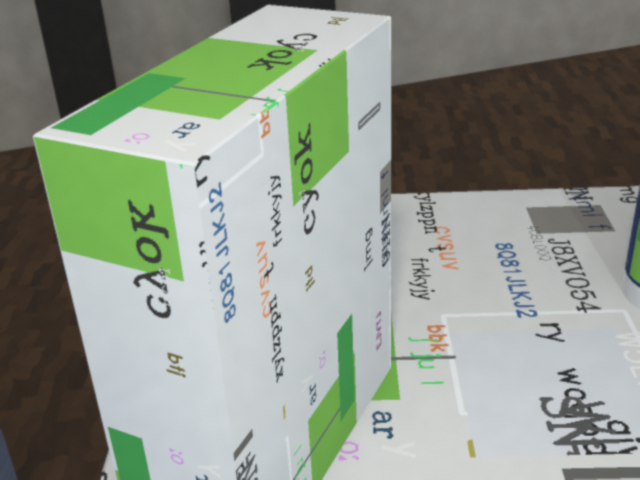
If I drew a straight line from pixel (193,147) to the box at (234,246), how long would it be?
A: 4.0 cm
B: 8.1 cm
C: 16.2 cm
D: 32.6 cm
A: 4.0 cm
If I drew a straight line from pixel (487,223) to pixel (113,460), how long would it be?
A: 53.8 cm
B: 35.6 cm
C: 15.6 cm
D: 23.6 cm
B: 35.6 cm
If I drew a straight line from pixel (588,448) to pixel (338,177), how long would it be?
A: 19.7 cm
B: 10.4 cm
A: 19.7 cm
If I drew a straight line from pixel (45,212) to pixel (535,212), how long would it be?
A: 254.1 cm
B: 175.5 cm
B: 175.5 cm
I need to know which is nearer the camera, the box at (234,246) or pixel (113,460).
A: the box at (234,246)
B: pixel (113,460)
A: the box at (234,246)
